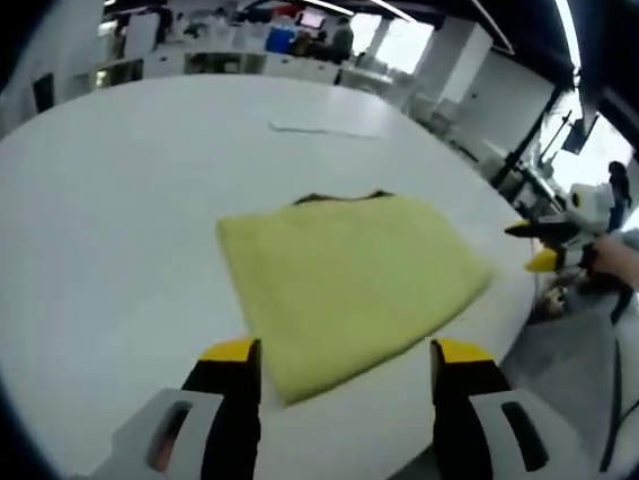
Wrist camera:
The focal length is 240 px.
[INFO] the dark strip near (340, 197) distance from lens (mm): 353
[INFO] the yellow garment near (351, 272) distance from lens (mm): 259
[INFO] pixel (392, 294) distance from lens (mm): 254
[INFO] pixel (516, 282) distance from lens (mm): 348
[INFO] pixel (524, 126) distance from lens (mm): 2821
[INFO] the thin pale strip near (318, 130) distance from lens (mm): 519
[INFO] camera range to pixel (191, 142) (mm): 360
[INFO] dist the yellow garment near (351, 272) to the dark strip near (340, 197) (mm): 136
